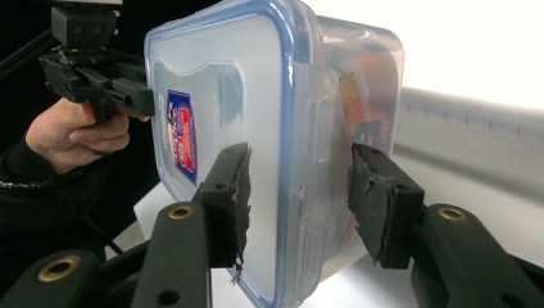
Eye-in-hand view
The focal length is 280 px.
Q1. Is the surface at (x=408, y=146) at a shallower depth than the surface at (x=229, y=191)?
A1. nope

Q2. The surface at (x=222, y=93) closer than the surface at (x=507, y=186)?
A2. yep

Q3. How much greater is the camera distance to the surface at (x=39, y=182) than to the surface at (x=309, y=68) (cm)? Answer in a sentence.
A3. Compared with the surface at (x=309, y=68), the surface at (x=39, y=182) is farther from the lens by 25.8 cm.

